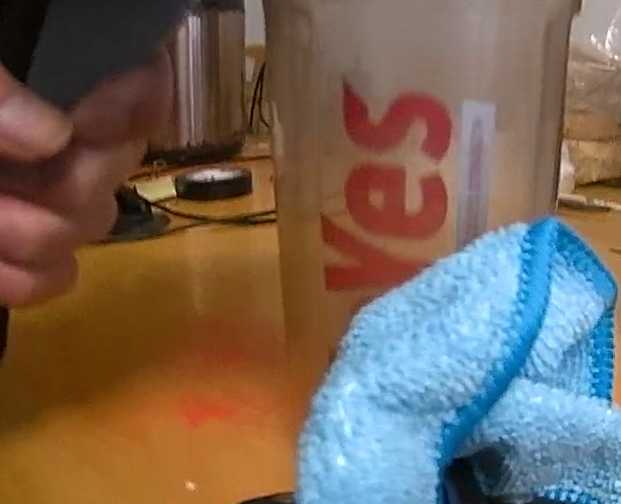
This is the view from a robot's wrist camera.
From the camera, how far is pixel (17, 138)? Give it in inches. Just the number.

5.4

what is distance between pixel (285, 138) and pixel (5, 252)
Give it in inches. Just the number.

3.1

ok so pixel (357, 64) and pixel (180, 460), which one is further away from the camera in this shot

pixel (180, 460)

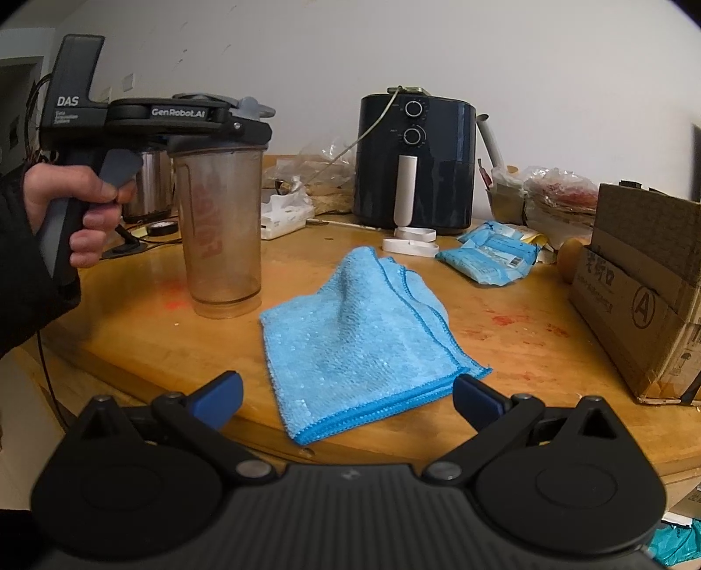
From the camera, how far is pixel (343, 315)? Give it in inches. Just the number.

9.7

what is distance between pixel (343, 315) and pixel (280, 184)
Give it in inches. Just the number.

30.2

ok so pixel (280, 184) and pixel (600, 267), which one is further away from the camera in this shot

pixel (280, 184)

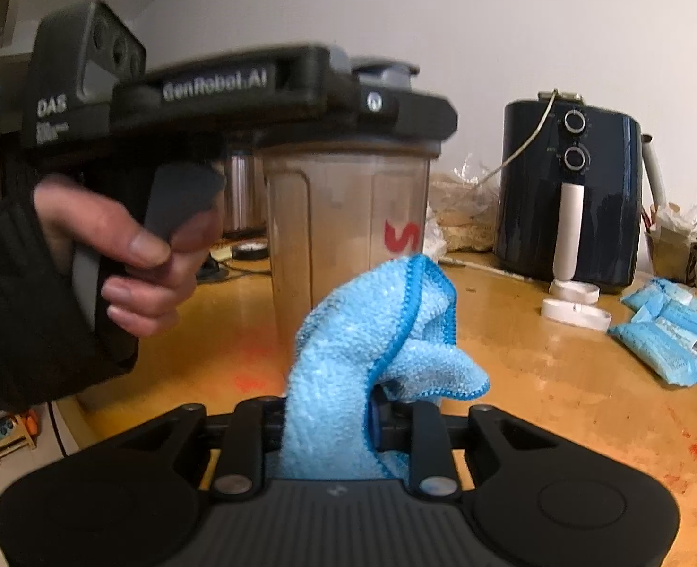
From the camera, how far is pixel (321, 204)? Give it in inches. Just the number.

5.7

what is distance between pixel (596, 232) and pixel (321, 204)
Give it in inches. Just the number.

19.0

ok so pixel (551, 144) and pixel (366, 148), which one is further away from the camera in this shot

pixel (551, 144)

